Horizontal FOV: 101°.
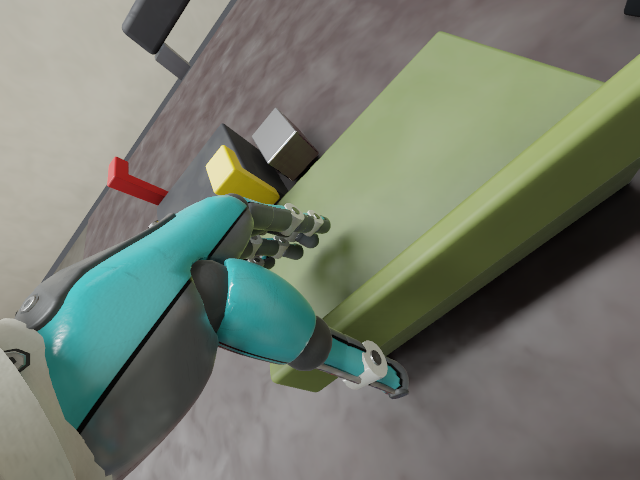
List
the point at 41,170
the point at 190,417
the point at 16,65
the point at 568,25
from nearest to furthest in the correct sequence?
the point at 568,25 < the point at 190,417 < the point at 16,65 < the point at 41,170

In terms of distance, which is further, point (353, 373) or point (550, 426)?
point (550, 426)

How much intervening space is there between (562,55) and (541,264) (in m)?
0.136

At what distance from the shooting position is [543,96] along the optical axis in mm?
114

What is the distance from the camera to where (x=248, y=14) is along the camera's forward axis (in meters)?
0.505

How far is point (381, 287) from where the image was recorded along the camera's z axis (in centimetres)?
9.8

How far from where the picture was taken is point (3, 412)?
27 mm

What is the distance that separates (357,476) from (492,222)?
0.171 meters

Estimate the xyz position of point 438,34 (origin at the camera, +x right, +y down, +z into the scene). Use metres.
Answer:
(0.071, -0.123, 0.157)

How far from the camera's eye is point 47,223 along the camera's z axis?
4.576 metres

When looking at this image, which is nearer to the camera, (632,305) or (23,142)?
(632,305)

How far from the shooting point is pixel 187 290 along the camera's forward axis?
5.0cm

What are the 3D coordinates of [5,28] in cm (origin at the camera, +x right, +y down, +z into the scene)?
(-356.3, -239.6, 297.5)

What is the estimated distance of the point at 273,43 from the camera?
405 mm

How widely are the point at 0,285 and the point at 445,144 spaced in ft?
25.746

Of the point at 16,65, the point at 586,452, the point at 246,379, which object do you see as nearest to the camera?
the point at 586,452

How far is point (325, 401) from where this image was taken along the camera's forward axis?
0.186 metres

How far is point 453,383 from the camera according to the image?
14.7cm

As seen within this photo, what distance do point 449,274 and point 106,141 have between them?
549.4 cm

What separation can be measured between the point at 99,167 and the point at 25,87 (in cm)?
123.8

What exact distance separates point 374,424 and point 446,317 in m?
0.081

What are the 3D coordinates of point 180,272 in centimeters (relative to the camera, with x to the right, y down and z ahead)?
(-2.7, 0.6, 5.1)

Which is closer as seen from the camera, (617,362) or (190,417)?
(617,362)
